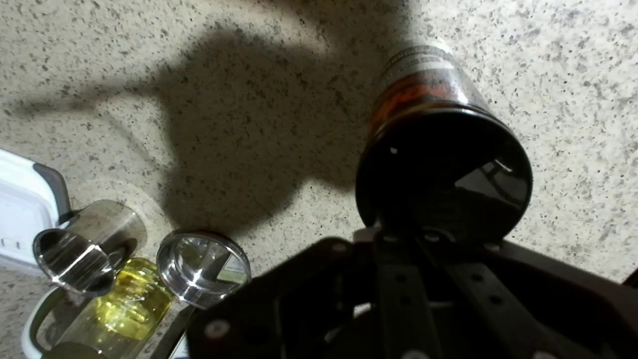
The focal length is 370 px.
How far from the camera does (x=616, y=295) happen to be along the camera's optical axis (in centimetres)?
9.6

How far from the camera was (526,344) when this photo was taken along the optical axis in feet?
0.236

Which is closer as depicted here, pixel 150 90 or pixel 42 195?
pixel 150 90

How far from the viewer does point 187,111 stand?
406 mm

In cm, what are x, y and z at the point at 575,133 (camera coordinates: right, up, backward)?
(24.5, 4.5, -35.3)

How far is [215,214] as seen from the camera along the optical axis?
0.467 metres

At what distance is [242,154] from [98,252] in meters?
0.228

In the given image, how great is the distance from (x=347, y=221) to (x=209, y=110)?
20.4 cm

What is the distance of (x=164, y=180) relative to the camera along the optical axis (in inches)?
17.93

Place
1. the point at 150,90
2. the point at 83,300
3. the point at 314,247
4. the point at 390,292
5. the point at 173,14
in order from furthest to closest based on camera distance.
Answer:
the point at 83,300 → the point at 150,90 → the point at 173,14 → the point at 314,247 → the point at 390,292

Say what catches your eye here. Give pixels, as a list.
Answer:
- lid (449, 169)

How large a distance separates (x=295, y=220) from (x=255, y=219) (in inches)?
2.04

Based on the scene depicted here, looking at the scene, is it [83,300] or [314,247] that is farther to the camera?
[83,300]

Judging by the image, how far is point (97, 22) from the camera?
0.375 metres

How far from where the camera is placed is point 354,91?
1.204ft

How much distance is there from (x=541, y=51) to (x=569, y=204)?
16.7cm

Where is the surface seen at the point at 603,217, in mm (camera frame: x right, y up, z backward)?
(298, -40, -388)

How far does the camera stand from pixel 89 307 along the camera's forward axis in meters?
0.459
